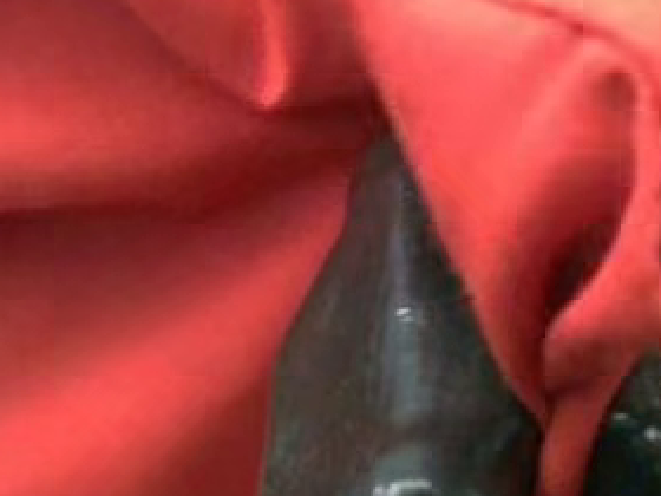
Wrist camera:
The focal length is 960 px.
Q1. Depth-wise, which is further back, the surface at (175, 253) or the surface at (492, 364)? Tell me briefly.
A1. I'd go with the surface at (175, 253).

Q2. the depth at the surface at (69, 381)? Tell me briefly.
A2. The camera is 0.09 m from the surface at (69, 381).

Q3. depth of the surface at (267, 190)
Tell me briefly.
A3. I'd say 0.09 m.

Q4. How far is the surface at (121, 343) from the surface at (492, 364)? Tell me briefly.
A4. Just about 0.04 m.

Q5. Please tell me the depth of the surface at (140, 133) as seen from the camera. Tell me briefly.
A5. I'd say 0.08 m.

Q6. Could you estimate how far the surface at (121, 343) is from the camera? Tell me briefly.
A6. 0.09 m or so.

Q7. In this picture, how far from the camera is the surface at (289, 220)? Tell me briefly.
A7. Around 0.09 m.

